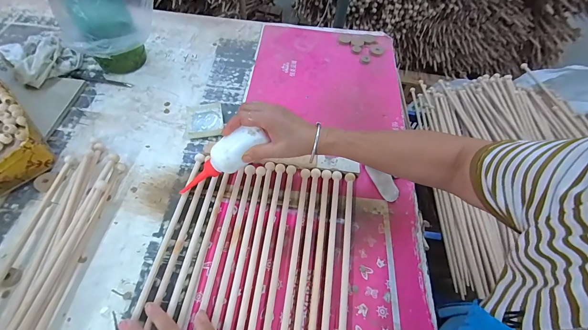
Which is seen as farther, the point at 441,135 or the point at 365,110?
the point at 365,110

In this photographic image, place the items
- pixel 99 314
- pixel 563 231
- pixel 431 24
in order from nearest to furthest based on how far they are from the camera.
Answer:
pixel 563 231 → pixel 99 314 → pixel 431 24

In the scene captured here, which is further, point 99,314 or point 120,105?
point 120,105

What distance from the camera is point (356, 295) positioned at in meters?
0.44

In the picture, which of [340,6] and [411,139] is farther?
[340,6]

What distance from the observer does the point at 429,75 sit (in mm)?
1474

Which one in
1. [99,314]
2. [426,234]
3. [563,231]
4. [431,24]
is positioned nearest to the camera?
[563,231]

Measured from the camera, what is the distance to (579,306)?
0.20 metres

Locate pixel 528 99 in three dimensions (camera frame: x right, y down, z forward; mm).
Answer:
(751, -209, 933)

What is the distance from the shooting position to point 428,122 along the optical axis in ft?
3.24

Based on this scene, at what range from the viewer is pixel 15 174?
18.40 inches

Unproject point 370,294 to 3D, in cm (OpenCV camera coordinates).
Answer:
(11.4, 19.6, 43.7)

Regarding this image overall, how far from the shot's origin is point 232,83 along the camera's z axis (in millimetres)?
675

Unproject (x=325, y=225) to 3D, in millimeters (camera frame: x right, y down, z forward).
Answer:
(54, 102, 494)

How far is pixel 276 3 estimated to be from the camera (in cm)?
178.8

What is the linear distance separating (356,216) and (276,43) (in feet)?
1.63

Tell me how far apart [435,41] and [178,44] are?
119.8 centimetres

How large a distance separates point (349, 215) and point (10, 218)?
21.83 inches

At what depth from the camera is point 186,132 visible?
587mm

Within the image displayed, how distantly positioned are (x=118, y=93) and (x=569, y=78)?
4.810 feet

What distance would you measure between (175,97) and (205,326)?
468mm

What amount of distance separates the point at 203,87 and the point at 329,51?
0.33m

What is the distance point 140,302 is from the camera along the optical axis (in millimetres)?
411
